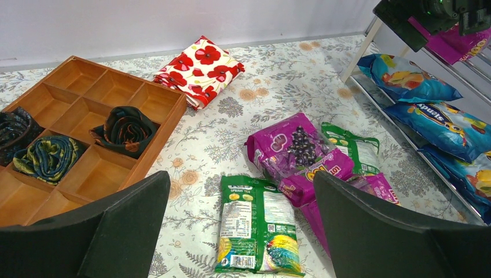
1. is the magenta-purple bag located at column 290, row 152 close enough for the fingertips if they can only reach 68 centimetres? (yes/no)
Yes.
2. Relative to the green bag located at column 258, row 246, is the gripper positioned on the left or the right in this image?
Left.
3. If you start at the magenta-purple bag located at column 290, row 152 and move toward the green bag located at column 258, row 246 in the picture, do you go down or up?
Down.
